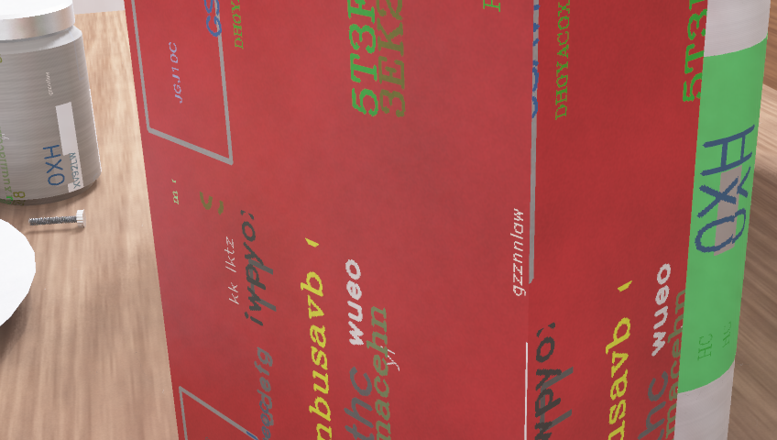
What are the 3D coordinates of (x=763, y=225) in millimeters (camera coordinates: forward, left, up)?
(578, -192, -3)

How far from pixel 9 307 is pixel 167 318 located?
148mm

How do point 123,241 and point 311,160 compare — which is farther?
point 123,241

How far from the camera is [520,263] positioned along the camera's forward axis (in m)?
0.241

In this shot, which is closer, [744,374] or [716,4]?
[716,4]

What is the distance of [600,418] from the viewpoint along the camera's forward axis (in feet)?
0.905

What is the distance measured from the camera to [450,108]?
0.243m

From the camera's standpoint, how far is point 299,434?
1.083 ft

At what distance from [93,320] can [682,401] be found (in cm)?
26.9

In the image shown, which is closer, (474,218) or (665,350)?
(474,218)

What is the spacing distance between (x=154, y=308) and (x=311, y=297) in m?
0.229

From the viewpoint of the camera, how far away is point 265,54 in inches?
11.31

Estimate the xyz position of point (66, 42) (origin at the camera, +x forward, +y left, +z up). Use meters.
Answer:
(0.616, 0.175, 0.097)

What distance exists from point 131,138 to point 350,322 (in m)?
0.481

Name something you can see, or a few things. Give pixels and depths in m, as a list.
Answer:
- bolt [61, 219]: 0.602 m

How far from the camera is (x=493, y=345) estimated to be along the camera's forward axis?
0.836ft

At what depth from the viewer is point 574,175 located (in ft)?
0.792

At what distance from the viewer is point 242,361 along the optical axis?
1.124 ft
